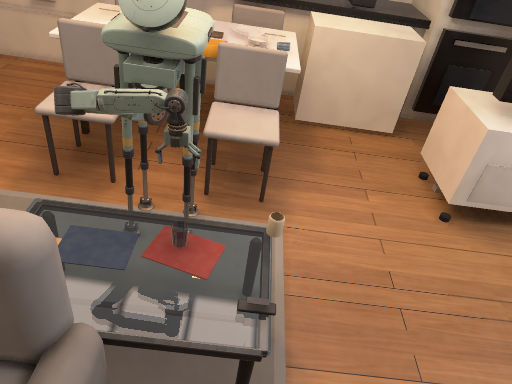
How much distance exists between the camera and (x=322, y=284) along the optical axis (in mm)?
2141

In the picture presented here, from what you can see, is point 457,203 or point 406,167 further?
point 406,167

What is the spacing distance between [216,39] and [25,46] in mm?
2406

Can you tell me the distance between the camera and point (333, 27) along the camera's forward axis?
3.112 metres

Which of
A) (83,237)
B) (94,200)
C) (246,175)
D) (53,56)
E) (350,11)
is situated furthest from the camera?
(53,56)

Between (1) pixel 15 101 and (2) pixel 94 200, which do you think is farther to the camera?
(1) pixel 15 101

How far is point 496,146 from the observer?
2329mm

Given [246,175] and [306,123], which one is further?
[306,123]

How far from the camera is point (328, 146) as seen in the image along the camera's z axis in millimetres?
3355

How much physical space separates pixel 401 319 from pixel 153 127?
2272 mm

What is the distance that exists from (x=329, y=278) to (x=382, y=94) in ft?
6.193

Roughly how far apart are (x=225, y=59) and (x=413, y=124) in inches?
89.32

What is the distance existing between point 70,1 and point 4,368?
3472 mm

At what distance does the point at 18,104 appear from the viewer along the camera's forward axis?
3.225 m

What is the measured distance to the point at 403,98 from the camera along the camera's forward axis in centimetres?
340.4

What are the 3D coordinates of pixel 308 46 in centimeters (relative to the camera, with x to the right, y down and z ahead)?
(43.1, -119.3, 330.7)

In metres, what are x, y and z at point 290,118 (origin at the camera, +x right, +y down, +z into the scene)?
(0.315, -0.671, 3.680)

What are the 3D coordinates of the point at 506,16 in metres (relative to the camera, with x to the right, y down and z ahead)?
(2.074, -1.453, 3.340)

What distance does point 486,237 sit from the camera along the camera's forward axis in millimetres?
2655

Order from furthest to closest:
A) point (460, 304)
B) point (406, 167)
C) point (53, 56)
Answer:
point (53, 56), point (406, 167), point (460, 304)

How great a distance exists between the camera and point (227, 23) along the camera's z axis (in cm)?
320.7

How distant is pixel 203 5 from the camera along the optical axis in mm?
3608

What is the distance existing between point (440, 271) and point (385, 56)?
1.763 metres
